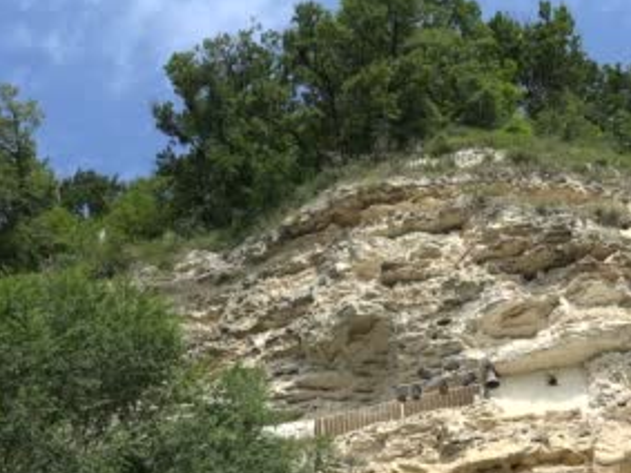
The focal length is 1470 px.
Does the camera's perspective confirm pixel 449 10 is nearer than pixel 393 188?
No

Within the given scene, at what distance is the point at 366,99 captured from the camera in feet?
90.5

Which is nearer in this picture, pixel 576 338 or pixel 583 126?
pixel 576 338

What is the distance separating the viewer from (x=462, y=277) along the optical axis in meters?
18.8

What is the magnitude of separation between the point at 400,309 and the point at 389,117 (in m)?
9.03

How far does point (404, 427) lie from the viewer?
51.5 ft

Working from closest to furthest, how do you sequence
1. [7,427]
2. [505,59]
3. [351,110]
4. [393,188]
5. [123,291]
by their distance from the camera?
[7,427] → [123,291] → [393,188] → [351,110] → [505,59]

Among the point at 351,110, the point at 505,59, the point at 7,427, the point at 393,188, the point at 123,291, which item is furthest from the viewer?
the point at 505,59

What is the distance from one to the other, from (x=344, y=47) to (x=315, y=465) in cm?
1593

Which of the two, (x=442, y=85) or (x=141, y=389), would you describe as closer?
(x=141, y=389)

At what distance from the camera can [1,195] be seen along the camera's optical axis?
90.8 ft

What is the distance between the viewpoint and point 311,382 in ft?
59.8

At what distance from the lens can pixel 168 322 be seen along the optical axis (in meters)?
16.3

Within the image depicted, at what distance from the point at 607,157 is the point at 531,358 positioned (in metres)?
7.76

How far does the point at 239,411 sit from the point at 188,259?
29.0 feet

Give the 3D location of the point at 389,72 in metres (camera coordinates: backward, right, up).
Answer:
(-27.49, 1.38, 3.07)

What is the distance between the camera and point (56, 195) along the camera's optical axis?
29691mm

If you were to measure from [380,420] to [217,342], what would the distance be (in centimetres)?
381

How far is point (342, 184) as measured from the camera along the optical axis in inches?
885

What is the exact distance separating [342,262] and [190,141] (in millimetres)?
9718

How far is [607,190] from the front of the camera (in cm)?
2163

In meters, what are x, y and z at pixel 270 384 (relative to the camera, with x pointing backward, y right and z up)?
(-18.30, -0.55, -1.85)

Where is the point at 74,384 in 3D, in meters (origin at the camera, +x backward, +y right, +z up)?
(-15.22, -2.48, -1.53)
